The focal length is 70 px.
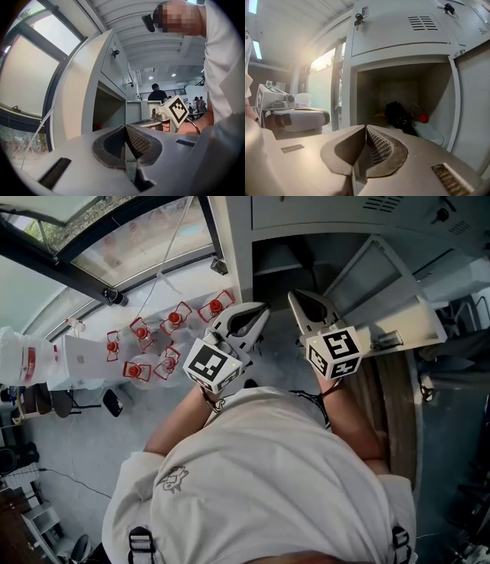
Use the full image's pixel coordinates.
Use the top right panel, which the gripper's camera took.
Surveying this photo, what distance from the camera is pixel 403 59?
0.135 meters

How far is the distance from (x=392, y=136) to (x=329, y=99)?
59.29 inches

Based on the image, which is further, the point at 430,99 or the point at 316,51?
the point at 316,51

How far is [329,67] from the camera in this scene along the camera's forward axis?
140.0 centimetres

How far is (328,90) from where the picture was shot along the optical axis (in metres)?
1.371

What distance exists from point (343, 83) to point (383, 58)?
13.1 cm

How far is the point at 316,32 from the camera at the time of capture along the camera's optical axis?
1.043 meters

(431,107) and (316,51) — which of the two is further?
(316,51)

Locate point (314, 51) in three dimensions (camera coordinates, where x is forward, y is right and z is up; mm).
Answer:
(1520, -1624, 1357)

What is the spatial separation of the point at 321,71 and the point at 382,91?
5.979ft

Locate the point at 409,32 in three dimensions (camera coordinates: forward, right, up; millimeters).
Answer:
(110, 106, 158)

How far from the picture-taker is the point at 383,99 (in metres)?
0.516

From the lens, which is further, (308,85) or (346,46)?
(308,85)

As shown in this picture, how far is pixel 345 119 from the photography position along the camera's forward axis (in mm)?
198

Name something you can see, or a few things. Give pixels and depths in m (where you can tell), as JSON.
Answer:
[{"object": "small red knob", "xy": [423, 118], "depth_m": 0.261}, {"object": "door", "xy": [477, 106]}, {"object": "locker", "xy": [399, 32], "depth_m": 0.122}]

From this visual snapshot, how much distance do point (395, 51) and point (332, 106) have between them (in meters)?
1.348

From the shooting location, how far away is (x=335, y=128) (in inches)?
50.32

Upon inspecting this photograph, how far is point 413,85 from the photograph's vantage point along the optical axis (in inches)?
17.12
